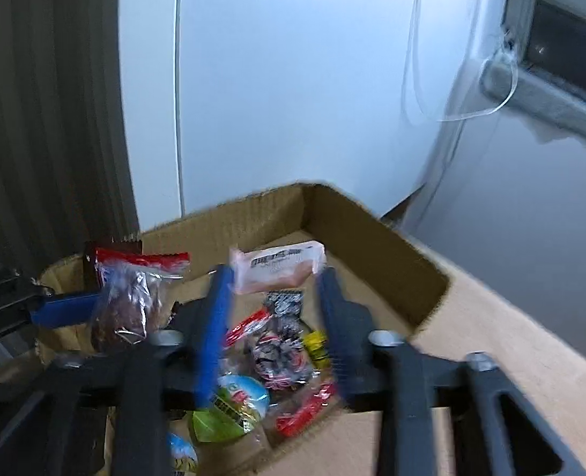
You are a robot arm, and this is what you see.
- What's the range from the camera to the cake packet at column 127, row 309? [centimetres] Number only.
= 14.2
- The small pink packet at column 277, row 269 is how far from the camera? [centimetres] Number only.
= 12.5
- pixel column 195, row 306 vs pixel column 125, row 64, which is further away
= pixel column 125, row 64
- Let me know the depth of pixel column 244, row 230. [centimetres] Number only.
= 28.5
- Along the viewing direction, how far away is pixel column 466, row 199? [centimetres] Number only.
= 67.9
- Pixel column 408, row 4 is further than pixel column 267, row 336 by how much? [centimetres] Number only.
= 8.9
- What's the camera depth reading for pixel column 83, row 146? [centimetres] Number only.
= 26.4
